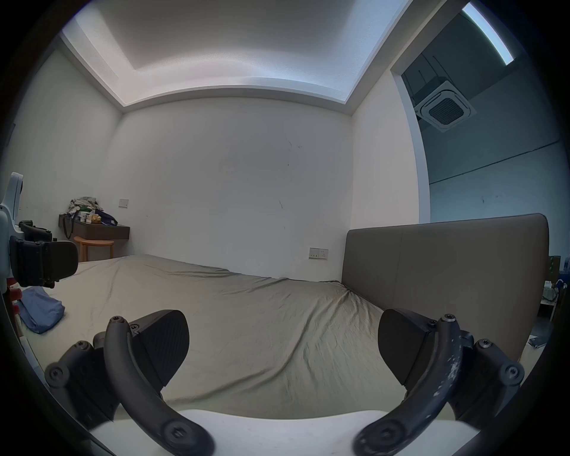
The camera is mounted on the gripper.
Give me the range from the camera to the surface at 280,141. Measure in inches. 59.8
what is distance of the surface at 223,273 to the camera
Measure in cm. 129.8
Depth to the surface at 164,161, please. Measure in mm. 1395
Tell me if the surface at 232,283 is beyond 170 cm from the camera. nope
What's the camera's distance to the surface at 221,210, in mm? 1439
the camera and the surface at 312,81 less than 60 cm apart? nope
